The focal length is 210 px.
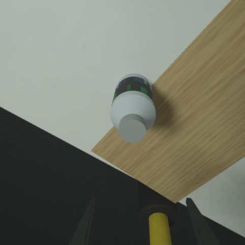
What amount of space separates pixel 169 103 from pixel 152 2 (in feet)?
0.474

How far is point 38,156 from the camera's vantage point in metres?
1.343

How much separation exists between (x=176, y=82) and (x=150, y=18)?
98 millimetres

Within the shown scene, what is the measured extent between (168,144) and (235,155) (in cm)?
12.8

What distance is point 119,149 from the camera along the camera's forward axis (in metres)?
0.382

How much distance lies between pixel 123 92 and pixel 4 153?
135.1 centimetres

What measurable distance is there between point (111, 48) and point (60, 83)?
0.098 metres

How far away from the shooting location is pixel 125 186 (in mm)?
1440

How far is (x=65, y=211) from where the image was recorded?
1.619 meters

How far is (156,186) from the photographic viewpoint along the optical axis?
16.79 inches

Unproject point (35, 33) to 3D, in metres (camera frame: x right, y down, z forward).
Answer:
(-0.120, -0.122, 0.288)

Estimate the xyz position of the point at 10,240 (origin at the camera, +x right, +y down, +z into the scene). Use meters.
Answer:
(-1.002, 1.060, 1.882)

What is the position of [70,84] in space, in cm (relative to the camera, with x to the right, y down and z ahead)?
(-8.1, -5.8, 32.3)

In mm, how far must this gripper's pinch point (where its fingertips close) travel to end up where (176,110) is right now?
215

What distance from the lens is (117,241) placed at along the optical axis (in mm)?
1797

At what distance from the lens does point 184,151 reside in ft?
1.234

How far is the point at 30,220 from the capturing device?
1706mm

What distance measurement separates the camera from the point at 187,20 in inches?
10.46

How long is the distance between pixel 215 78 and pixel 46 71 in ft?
0.834
